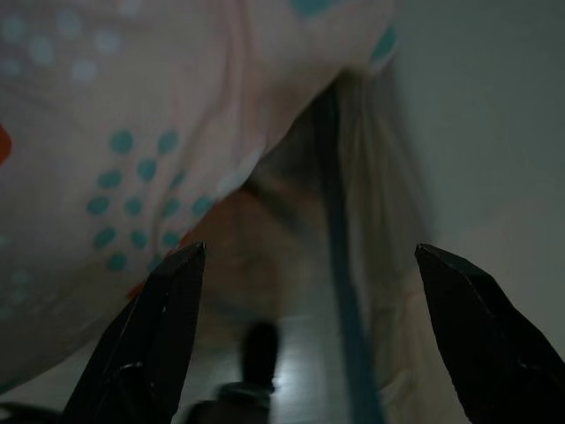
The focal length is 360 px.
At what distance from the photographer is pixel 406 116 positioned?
0.342m

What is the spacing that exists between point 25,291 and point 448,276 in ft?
0.830

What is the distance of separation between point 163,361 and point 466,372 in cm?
7.0

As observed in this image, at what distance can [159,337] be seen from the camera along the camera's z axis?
2.92 inches

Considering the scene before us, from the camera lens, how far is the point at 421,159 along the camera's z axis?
0.330 meters

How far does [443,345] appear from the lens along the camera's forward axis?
9.6cm

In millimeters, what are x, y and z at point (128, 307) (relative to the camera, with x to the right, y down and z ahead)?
(-34, 22, 79)

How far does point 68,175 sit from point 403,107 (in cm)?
28.7

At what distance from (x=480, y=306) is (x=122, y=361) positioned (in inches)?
2.95

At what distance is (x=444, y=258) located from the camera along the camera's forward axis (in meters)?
0.098

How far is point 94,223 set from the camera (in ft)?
0.782

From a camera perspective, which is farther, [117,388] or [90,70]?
[90,70]

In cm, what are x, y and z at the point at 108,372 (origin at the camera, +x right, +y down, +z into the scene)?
(-3.2, 3.0, 6.6)

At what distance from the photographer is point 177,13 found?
0.651 ft

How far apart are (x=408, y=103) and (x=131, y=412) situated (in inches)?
13.47

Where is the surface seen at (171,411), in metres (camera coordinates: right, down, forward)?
(-0.026, 0.047, 0.082)

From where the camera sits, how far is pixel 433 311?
103mm

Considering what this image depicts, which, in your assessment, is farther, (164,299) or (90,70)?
(90,70)

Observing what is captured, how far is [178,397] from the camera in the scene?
86 mm

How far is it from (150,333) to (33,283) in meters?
0.210
